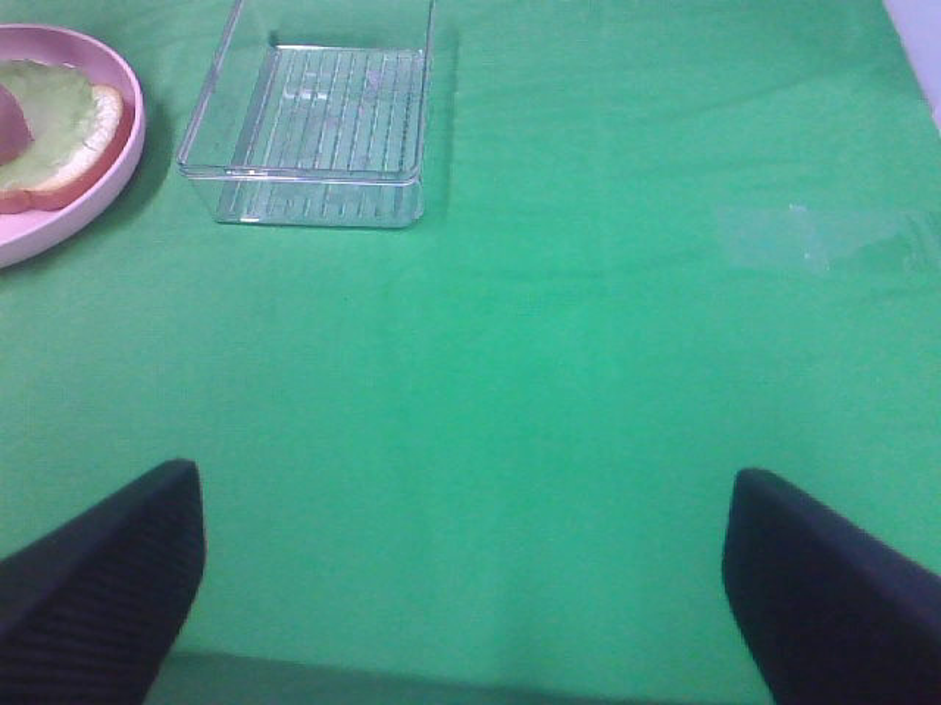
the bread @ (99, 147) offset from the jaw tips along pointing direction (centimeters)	34.6
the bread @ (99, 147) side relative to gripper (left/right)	left
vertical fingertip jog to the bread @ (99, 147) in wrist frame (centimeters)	up by 1.5
